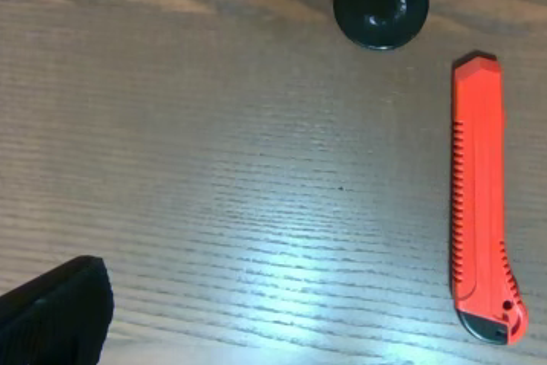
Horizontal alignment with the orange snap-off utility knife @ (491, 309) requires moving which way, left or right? right
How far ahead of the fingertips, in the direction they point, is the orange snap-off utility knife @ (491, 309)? roughly 113 millimeters
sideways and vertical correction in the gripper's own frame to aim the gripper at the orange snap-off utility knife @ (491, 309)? right 80 millimeters, down 131 millimeters
